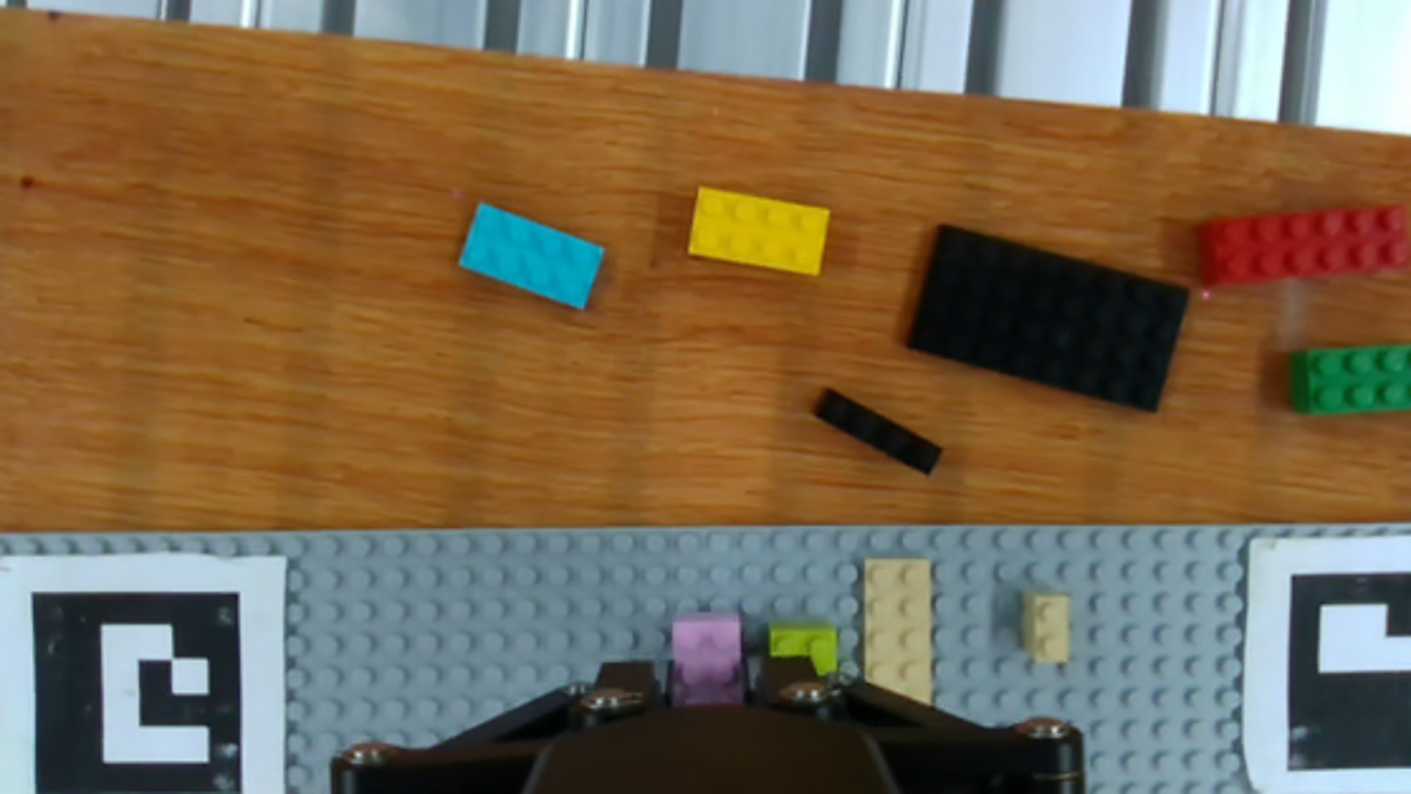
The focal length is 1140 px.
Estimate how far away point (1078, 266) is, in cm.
28.1
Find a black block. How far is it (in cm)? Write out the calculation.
Position in the image: (1050, 319)
Opposite edges: (925, 286), (1172, 351)
Apparent size = √((1172 - 925)² + (351 - 286)²) = 255 px
Actual size ≈ 6.3 cm
Distance = focal length · actual size / apparent size = 1140 · 6.3 / 255 = 28.2 cm
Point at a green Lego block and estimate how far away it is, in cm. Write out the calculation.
Position in the image: (1354, 380)
Opposite edges: (1363, 347), (1367, 410)
Apparent size = √((1367 - 1363)² + (410 - 347)²) = 63 px
Actual size ≈ 1.5 cm
Distance = focal length · actual size / apparent size = 1140 · 1.5 / 63 = 27.1 cm
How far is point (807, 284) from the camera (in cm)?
28.5
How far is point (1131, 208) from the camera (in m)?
0.287
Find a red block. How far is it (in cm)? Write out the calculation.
Position in the image: (1349, 241)
Opposite edges: (1201, 253), (1408, 237)
Apparent size = √((1408 - 1201)² + (253 - 237)²) = 208 px
Actual size ≈ 5.1 cm
Distance = focal length · actual size / apparent size = 1140 · 5.1 / 208 = 28.0 cm
